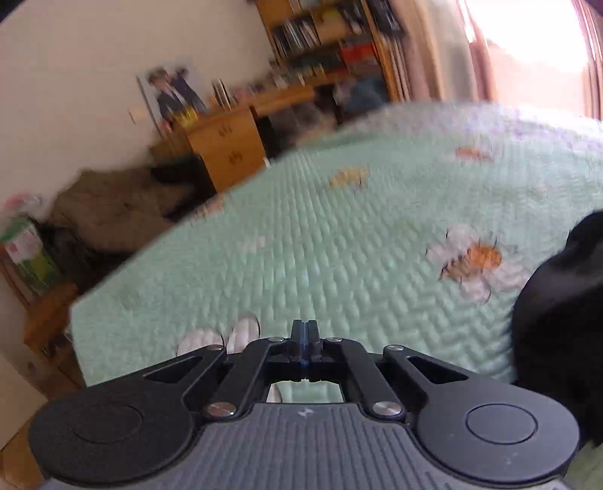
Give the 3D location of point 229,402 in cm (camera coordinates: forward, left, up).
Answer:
(6.3, 1.9, -3.6)

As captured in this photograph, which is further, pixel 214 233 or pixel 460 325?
pixel 214 233

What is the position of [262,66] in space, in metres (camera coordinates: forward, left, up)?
(1.951, 0.357, 1.639)

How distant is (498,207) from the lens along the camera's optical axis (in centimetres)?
34.6

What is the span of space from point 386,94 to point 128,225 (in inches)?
74.63

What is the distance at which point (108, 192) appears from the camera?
109.1 centimetres

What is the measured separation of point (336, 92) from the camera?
6.298 feet

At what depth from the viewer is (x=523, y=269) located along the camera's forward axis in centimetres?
24.7

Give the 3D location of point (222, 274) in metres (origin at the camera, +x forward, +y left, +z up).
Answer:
(0.392, 0.119, -0.019)

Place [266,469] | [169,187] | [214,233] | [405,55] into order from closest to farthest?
1. [266,469]
2. [214,233]
3. [169,187]
4. [405,55]

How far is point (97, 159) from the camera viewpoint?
3.926ft

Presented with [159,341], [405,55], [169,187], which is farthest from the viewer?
[405,55]

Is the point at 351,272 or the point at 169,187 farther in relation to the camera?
the point at 169,187

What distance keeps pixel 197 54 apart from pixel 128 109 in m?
0.66

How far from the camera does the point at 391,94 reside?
1.75 metres

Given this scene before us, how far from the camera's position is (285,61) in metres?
1.96

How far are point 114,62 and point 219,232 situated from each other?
1614 millimetres

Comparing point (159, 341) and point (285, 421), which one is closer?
point (285, 421)

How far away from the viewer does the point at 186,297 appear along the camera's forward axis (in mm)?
367

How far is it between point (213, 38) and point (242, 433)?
7.726ft

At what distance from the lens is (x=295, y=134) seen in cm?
193.1

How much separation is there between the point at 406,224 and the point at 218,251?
29.7cm

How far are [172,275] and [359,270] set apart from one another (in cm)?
29.7
